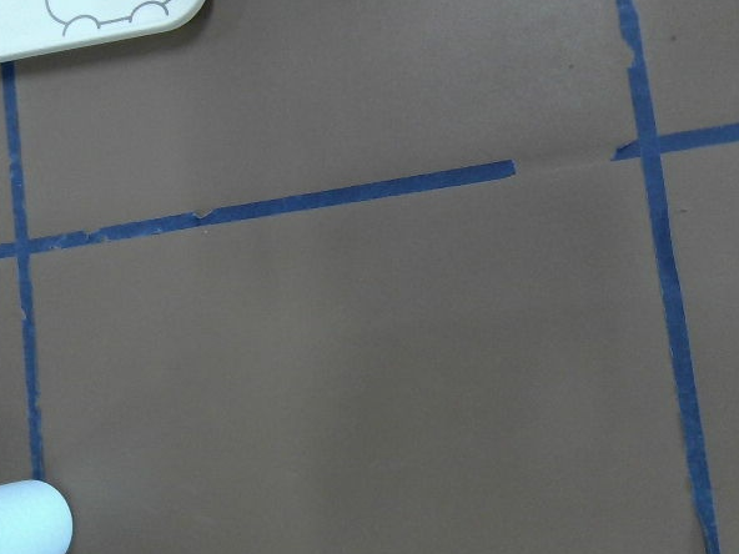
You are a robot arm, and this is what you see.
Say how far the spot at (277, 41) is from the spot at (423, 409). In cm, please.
24.1 cm
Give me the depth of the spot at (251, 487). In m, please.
0.351 m
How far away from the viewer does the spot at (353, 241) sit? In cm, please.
34.4 cm
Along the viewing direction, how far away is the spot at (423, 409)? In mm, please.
331 mm
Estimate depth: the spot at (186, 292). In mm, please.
364 mm
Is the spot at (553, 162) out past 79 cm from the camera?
no
